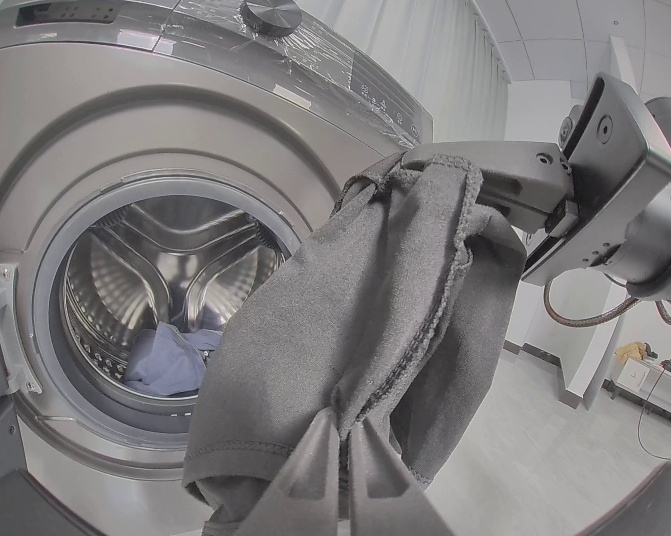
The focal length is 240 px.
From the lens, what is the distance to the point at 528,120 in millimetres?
1835

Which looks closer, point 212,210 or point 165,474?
point 165,474

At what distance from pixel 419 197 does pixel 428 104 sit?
1467mm

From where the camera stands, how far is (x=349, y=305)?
95 millimetres

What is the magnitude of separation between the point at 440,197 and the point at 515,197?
3.7cm

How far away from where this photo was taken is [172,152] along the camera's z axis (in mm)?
166

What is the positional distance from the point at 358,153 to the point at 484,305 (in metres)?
0.235

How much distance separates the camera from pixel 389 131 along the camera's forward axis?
0.278 metres

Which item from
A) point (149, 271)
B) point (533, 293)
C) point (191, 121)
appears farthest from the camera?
point (533, 293)

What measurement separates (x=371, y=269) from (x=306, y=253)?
0.096 feet

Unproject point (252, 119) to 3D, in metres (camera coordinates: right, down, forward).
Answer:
(-0.077, -0.140, 0.193)

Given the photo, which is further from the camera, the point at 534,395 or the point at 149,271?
the point at 534,395

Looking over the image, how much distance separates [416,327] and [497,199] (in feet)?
0.228

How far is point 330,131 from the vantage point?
0.775 ft

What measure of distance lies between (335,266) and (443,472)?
830 mm

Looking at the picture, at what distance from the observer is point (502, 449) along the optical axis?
24.98 inches

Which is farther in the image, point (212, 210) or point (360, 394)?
point (212, 210)

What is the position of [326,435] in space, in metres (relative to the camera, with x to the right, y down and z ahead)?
(-0.003, 0.054, 0.065)

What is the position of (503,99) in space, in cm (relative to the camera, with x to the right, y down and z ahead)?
(181.3, -188.1, 189.9)

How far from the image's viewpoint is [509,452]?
0.612m

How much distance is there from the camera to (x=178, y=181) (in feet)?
0.555

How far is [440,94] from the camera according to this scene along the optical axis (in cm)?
117.9

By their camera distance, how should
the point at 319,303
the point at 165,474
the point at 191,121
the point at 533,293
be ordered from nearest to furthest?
the point at 319,303, the point at 191,121, the point at 165,474, the point at 533,293
